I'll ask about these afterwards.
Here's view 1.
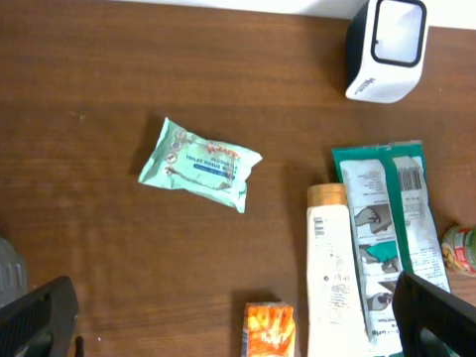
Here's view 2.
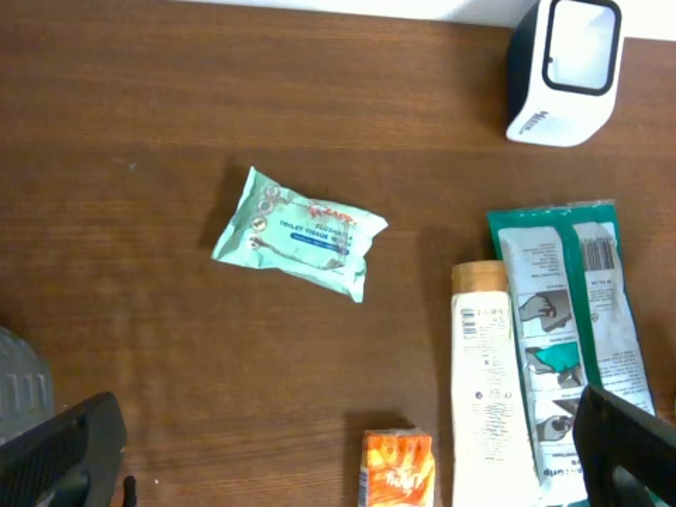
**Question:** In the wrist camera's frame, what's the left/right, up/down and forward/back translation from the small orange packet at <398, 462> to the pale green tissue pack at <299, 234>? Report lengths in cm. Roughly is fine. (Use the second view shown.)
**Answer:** left 8, then up 18, then forward 1

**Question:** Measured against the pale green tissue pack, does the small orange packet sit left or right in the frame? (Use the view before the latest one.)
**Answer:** right

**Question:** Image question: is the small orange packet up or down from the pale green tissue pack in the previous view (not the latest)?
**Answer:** down

